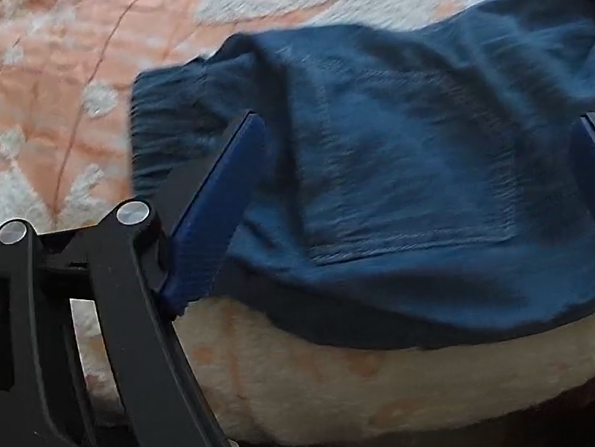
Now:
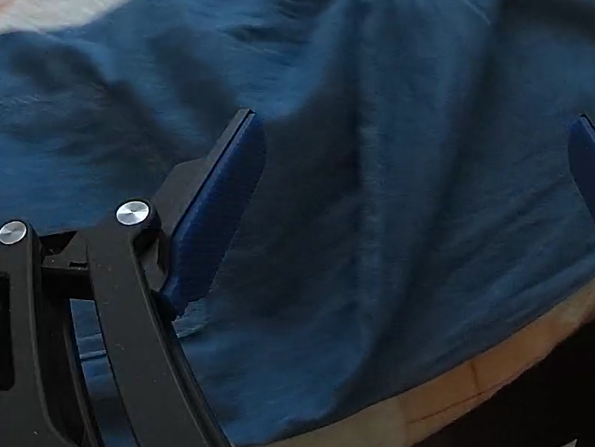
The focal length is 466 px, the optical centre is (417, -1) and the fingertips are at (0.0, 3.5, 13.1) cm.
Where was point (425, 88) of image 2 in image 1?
out of view
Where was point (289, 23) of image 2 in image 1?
[569, 51]
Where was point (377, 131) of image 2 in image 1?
out of view
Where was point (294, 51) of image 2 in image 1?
[577, 68]
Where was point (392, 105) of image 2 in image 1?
out of view
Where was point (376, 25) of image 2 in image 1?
out of view
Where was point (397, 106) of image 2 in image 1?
out of view
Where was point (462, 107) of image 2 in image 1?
out of view
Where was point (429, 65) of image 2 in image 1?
out of view
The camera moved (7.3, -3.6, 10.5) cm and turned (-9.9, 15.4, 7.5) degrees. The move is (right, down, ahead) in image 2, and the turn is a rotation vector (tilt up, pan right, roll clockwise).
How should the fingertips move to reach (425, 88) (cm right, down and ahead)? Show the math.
In image 1: out of view, so can't triangulate
Estimated depth ≈ 18.5 cm
Right of the camera = (x - centre x) × depth / focal length = (425 - 417) × 18.5 / 466 = 0.3 cm
Down from the camera = (y - centre y) × depth / focal length = (88 - (-1)) × 18.5 / 466 = 3.5 cm
Offset = (right, down, depth) - fingertips = (0.3, 3.5, 18.5) - (0.0, 3.5, 13.1) = (0.3, 0.0, 5.4) cm
Would closing now pinch that exact spot? no
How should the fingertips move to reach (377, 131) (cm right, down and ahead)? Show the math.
In image 1: out of view, so can't triangulate
Estimated depth ≈ 17.0 cm
Right of the camera ≈ -1.5 cm
Down from the camera ≈ 5.0 cm
Offset = (right, down, depth) - fingertips = (-1.5, 5.0, 17.0) - (0.0, 3.5, 13.1) = (-1.5, 1.5, 3.9) cm
Would closing now pinch that exact spot? no
